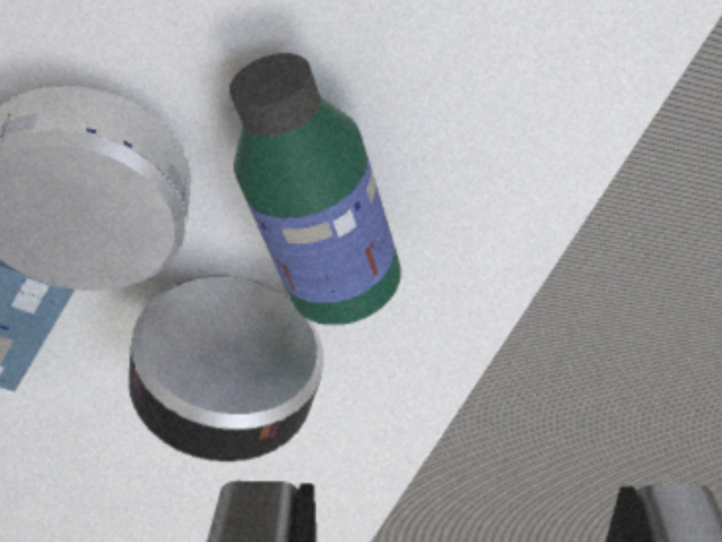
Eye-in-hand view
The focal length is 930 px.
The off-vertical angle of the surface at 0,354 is 90 deg.
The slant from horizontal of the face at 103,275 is 0 deg.
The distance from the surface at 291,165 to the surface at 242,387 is 4 inches.
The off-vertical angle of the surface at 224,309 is 0 deg.
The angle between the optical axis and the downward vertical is 47 deg.
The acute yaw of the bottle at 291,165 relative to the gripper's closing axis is 77 deg.
